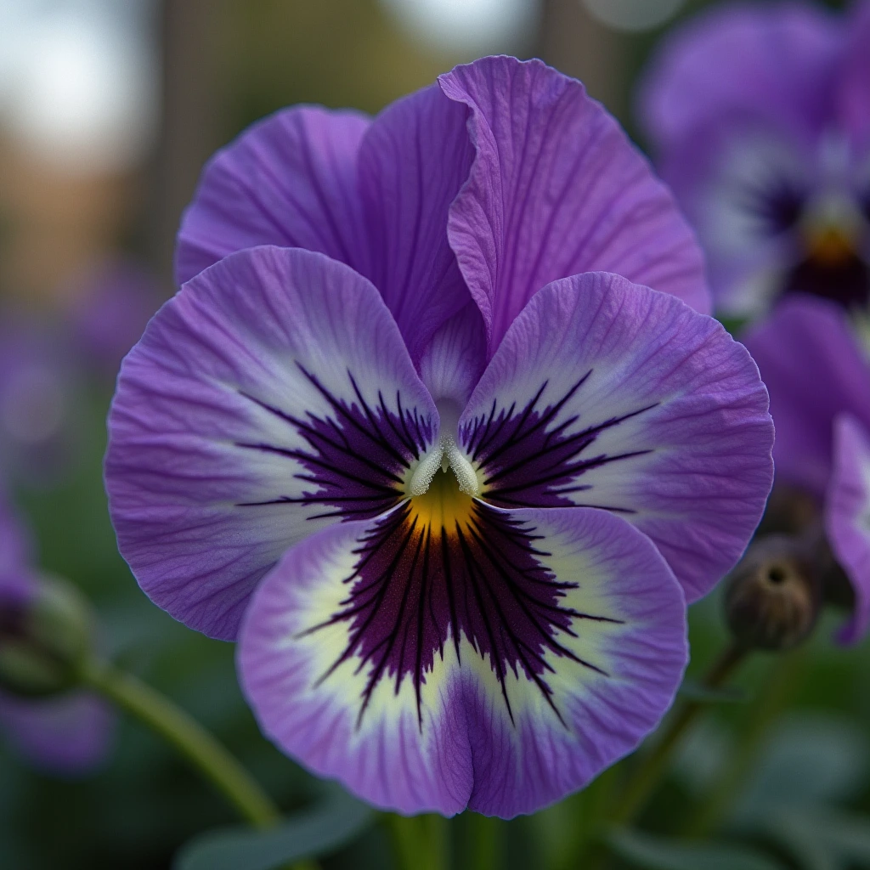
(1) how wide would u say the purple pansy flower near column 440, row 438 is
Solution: My estimate is 55mm.
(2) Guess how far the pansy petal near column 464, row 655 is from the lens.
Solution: It's about 141mm away.
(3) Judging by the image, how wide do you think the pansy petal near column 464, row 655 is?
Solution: It's about 36mm across.
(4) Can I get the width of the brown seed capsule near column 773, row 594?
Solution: Best guess: 9mm.
